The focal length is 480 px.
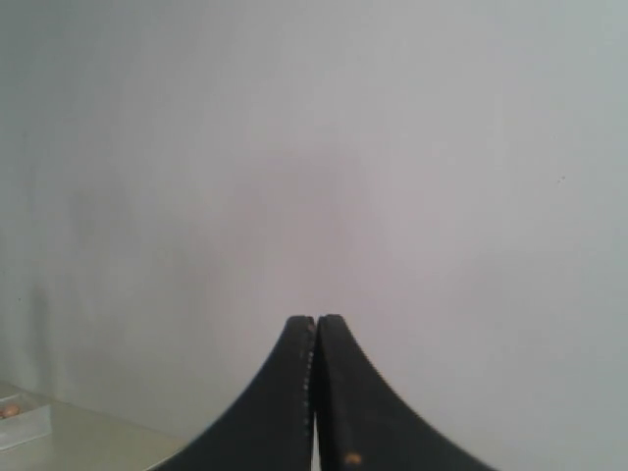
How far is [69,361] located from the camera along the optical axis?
1060mm

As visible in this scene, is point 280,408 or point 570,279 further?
point 570,279

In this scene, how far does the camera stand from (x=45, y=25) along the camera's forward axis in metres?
0.959

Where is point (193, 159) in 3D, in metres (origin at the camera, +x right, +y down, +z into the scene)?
(-0.200, -0.097, 0.814)

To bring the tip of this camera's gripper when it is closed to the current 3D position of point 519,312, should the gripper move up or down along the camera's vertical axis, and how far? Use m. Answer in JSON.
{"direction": "down", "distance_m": 0.084}

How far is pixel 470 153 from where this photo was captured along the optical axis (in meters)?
0.600

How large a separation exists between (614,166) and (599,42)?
0.438ft

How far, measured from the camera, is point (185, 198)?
0.834m

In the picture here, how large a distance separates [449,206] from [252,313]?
366 mm

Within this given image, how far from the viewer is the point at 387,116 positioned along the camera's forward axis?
643 mm

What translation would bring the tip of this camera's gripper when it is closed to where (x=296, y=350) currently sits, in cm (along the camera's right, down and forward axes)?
(-0.3, -0.5, -2.4)

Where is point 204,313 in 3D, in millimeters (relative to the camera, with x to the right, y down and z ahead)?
(-189, 168, 846)

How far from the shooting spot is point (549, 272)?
0.572 meters

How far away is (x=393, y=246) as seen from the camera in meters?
0.661

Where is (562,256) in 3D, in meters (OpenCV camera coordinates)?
(0.289, 0.045, 0.563)

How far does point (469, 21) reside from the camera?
0.583 meters

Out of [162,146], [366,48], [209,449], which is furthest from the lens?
[162,146]

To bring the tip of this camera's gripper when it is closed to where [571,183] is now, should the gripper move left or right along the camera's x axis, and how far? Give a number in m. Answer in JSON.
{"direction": "right", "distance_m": 0.293}

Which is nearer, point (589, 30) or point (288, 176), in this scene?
point (589, 30)

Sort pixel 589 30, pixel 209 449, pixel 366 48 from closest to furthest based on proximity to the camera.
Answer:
1. pixel 209 449
2. pixel 589 30
3. pixel 366 48

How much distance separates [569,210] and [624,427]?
0.253 meters

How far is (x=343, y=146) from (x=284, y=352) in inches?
23.50

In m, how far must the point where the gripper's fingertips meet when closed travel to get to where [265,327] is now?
0.683

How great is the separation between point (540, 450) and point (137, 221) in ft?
2.395

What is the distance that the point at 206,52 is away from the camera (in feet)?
2.542

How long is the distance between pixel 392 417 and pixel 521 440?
638mm
